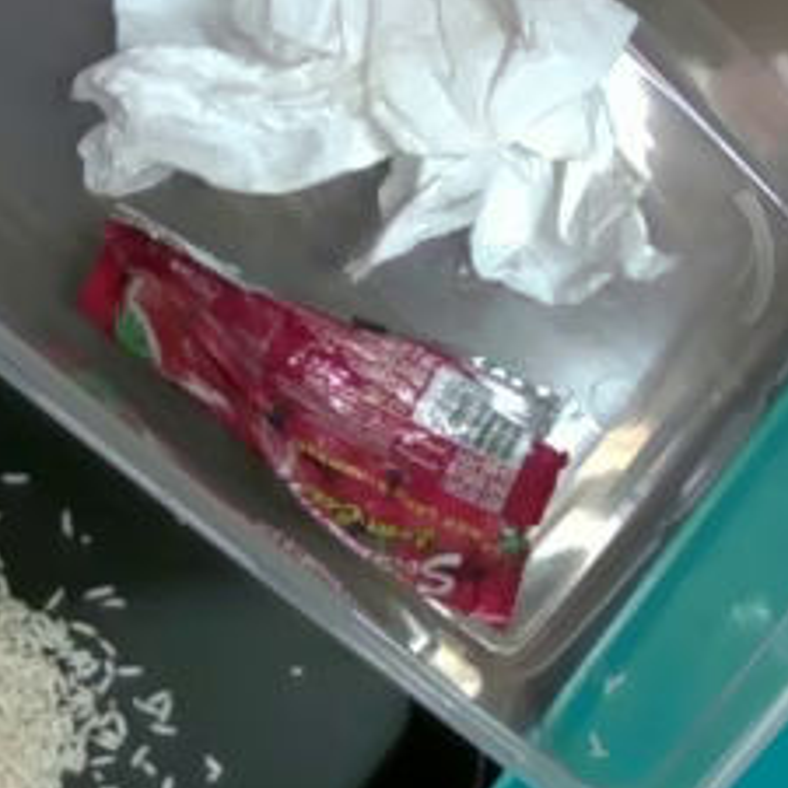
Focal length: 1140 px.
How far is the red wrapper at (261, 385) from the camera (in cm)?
29.2
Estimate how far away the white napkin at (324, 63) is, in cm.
27.2
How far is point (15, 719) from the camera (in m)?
0.301
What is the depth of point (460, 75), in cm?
26.3
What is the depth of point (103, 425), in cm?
20.8
